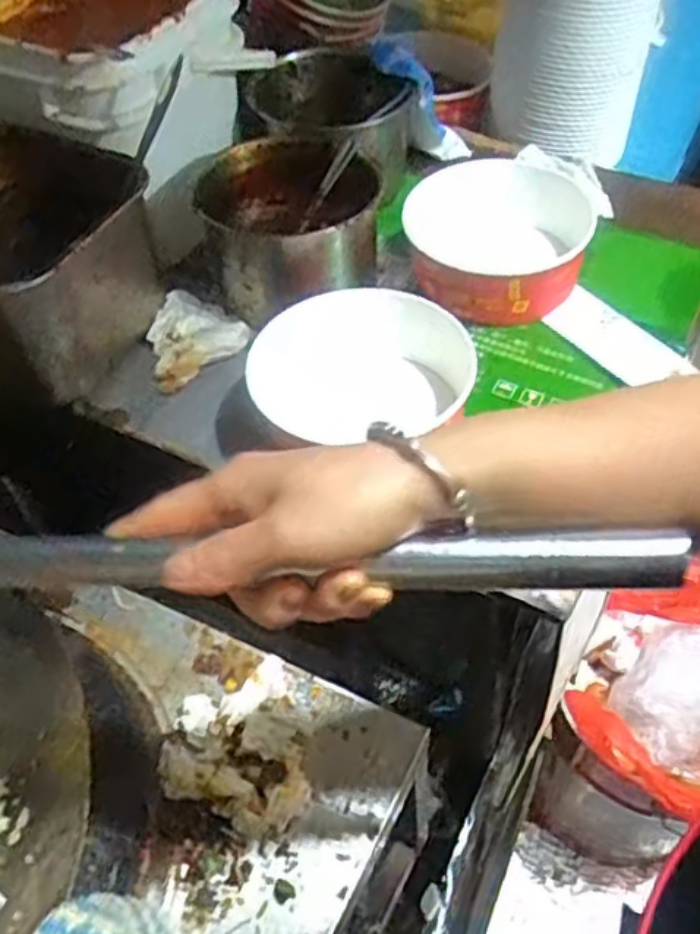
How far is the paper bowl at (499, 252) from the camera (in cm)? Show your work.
Opposite edges: (401, 224), (597, 224)
Physical size ≈ 16.1 cm
Apparent size = 597 - 401 = 196 px
Focal length ≈ 840 px
Distance from the camera = focal length · physical size / apparent size = 840 · 16.1 / 196 = 69.0 cm
